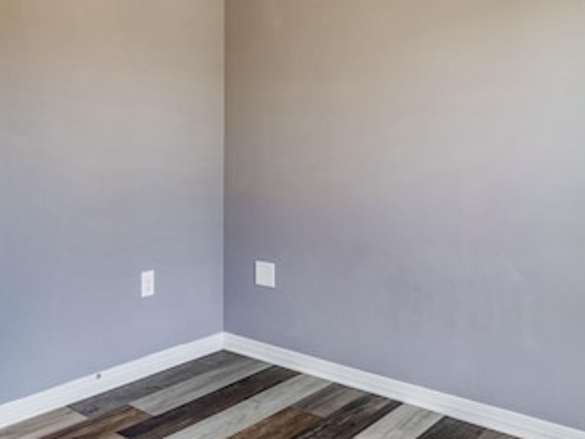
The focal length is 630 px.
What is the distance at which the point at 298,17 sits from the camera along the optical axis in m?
3.15

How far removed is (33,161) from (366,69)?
156cm

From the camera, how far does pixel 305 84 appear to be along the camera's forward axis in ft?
10.4

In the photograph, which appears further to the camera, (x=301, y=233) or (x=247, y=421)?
(x=301, y=233)

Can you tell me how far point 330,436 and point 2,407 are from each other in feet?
4.38

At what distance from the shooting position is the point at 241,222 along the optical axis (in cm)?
350

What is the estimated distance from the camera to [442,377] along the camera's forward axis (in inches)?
114

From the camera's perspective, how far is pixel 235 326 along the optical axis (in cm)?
359

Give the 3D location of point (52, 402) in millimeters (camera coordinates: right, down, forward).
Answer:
(-1053, 793, 2753)

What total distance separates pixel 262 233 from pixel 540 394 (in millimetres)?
1479

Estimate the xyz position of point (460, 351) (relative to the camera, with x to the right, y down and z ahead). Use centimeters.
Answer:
(69, 54, 283)

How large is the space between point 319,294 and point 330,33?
129 centimetres

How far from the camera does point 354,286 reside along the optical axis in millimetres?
3116

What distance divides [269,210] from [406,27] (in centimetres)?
117

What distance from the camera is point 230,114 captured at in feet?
11.4

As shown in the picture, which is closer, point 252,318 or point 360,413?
point 360,413

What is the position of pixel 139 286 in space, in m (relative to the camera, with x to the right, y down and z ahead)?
(-0.77, 0.33, 3.13)

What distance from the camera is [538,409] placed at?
267 cm

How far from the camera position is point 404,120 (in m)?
2.86

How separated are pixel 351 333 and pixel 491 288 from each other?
2.40 feet

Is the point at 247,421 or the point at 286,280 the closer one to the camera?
the point at 247,421
